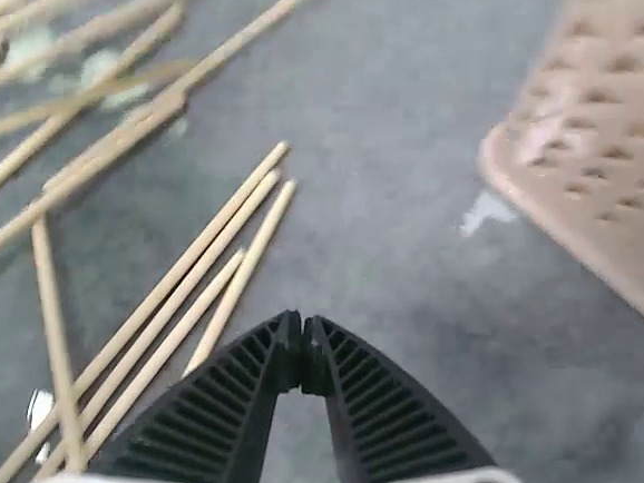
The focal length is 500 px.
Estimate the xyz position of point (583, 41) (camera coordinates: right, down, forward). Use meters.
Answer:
(0.073, -0.056, 0.139)

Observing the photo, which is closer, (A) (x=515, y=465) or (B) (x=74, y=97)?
(A) (x=515, y=465)

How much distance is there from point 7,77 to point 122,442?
23.9 centimetres

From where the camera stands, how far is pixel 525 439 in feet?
0.643

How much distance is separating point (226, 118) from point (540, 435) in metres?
0.195

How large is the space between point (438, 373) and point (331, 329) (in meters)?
0.098

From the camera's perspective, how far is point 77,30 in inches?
10.32

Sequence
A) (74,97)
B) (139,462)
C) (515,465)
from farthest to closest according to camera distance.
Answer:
1. (74,97)
2. (515,465)
3. (139,462)

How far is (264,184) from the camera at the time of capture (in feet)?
0.748

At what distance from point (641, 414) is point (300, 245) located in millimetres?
155

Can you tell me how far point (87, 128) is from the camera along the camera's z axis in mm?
245

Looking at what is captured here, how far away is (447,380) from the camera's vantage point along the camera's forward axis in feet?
0.668

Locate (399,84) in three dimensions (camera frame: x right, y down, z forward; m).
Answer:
(0.038, -0.077, 0.244)

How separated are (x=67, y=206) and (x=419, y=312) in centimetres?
16.5

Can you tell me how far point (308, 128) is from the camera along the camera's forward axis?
240 millimetres

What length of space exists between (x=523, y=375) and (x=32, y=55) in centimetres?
27.7

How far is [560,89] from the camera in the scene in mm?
158

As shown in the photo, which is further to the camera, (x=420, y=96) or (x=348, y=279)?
(x=420, y=96)

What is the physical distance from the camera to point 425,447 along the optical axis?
0.277 ft

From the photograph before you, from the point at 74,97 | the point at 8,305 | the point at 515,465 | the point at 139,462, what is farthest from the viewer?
the point at 74,97

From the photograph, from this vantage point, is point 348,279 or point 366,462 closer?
point 366,462

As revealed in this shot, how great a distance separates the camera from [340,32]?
255mm

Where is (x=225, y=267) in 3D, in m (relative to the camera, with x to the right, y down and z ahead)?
(-0.042, 0.011, 0.219)
